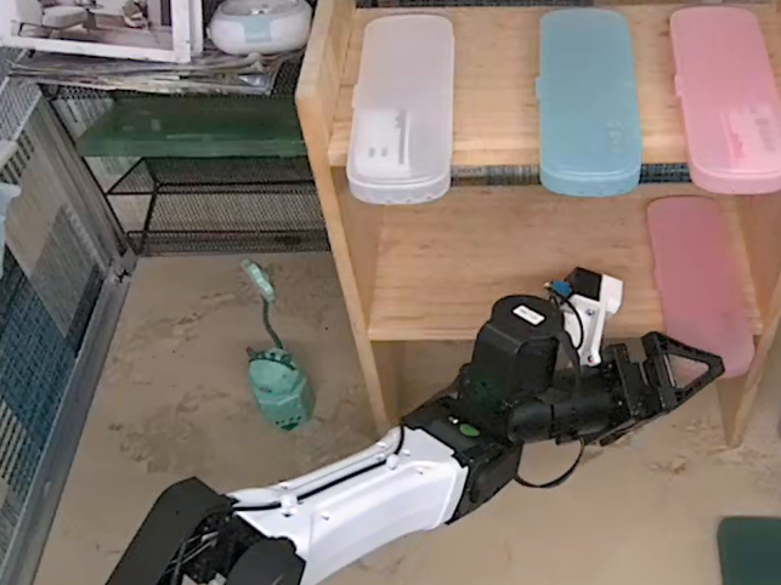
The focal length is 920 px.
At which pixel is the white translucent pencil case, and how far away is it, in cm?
(400, 137), 67.6 cm
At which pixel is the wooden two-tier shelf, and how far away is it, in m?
(458, 153), 0.697 m
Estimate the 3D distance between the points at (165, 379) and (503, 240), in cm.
46.9
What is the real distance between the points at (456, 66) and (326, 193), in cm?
15.3
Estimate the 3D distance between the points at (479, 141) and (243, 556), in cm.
35.2
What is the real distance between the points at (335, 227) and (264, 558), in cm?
33.9
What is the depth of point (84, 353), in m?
1.19
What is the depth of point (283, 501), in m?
0.53
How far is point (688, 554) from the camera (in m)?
0.95
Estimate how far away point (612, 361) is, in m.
0.76
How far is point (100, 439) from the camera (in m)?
1.04
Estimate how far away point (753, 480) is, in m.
1.01
